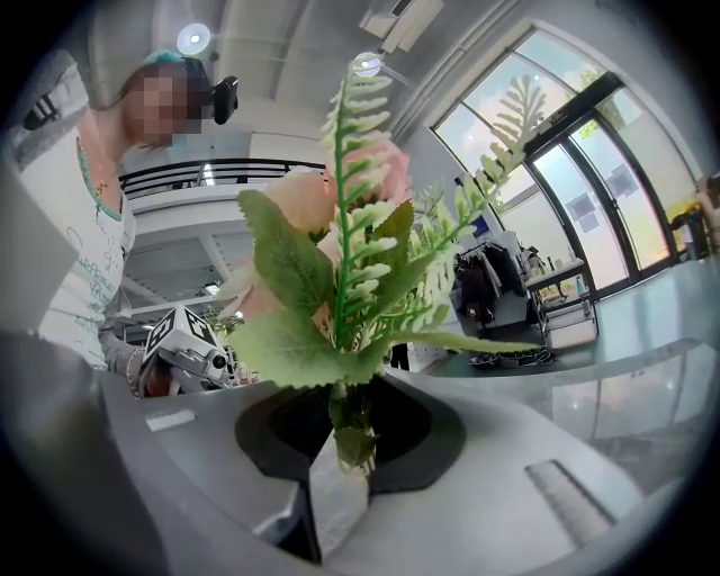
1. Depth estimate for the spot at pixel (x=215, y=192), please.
1.4 m
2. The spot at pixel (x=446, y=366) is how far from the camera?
2.3 m
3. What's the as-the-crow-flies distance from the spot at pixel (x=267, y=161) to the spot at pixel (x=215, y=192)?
1.2 m
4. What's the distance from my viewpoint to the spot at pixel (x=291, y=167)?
2.3 m
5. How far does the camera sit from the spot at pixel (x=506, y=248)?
2.0 m
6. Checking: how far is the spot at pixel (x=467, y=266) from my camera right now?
2.2 m
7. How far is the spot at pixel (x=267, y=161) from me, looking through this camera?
2.2 m
